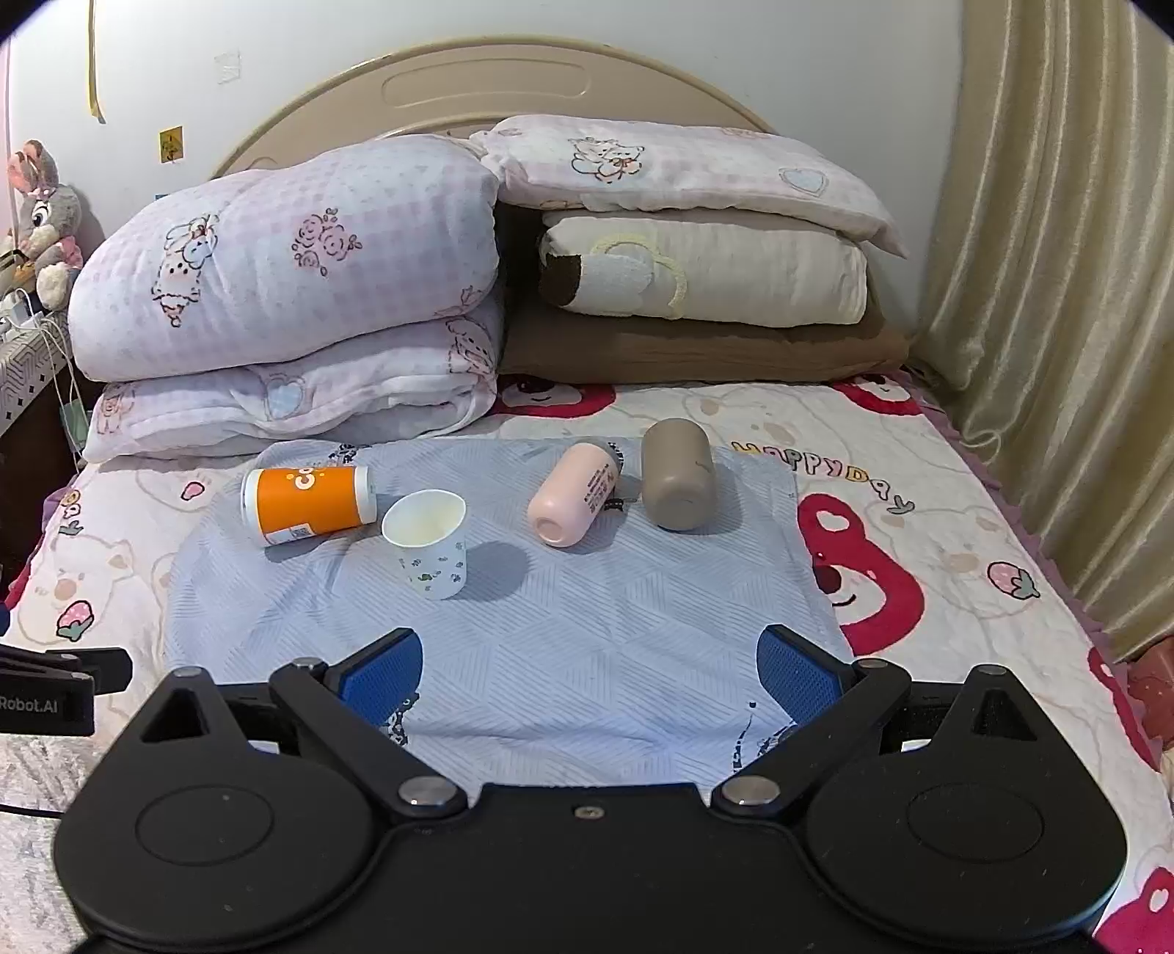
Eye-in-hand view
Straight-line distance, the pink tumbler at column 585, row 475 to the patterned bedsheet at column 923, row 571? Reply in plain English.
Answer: About 16.1 inches.
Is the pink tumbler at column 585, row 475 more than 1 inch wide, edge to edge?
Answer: Yes
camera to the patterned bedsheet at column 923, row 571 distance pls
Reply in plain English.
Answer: The camera is 21.7 inches from the patterned bedsheet at column 923, row 571.
